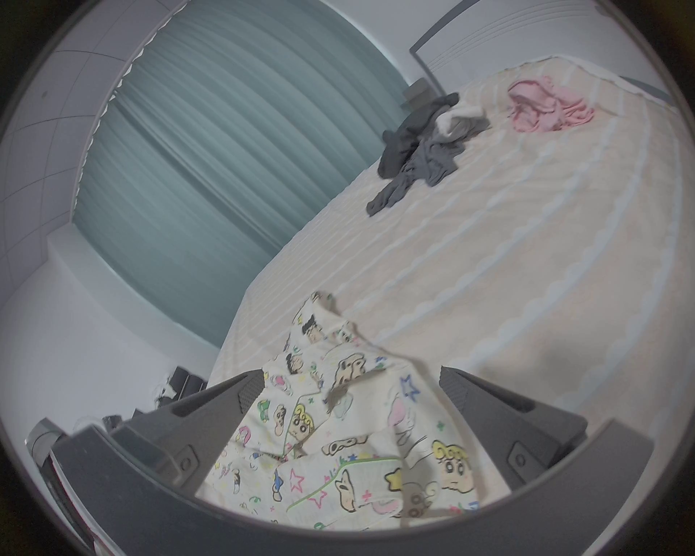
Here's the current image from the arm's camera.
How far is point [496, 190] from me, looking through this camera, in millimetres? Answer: 223 mm
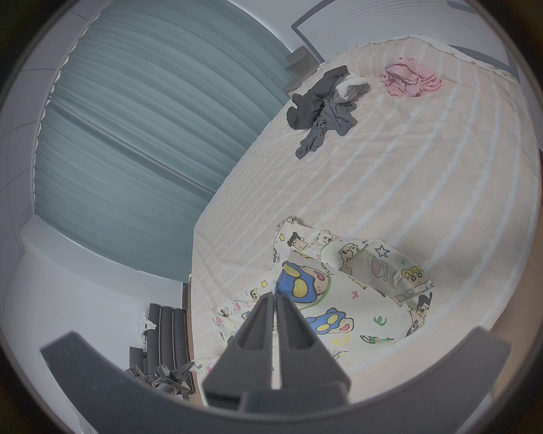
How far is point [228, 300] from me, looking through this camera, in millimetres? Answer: 472 mm
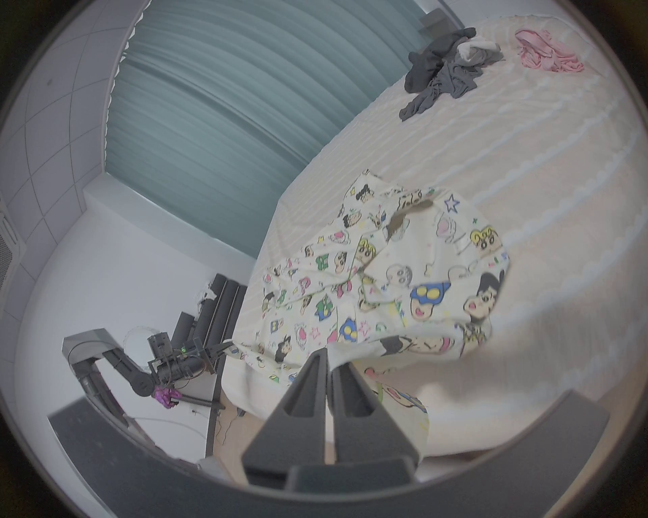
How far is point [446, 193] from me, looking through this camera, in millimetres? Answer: 201 mm
